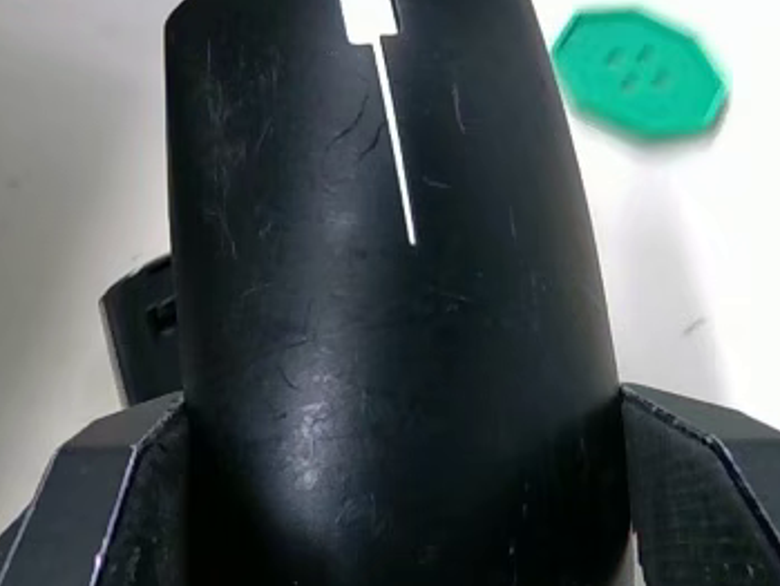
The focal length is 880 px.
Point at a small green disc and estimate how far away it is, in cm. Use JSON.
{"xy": [638, 74], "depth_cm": 23.7}
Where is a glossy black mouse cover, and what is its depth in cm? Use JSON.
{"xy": [407, 511], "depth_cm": 8.5}
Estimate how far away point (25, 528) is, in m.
0.07
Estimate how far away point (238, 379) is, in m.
0.09
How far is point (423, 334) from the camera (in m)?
0.09
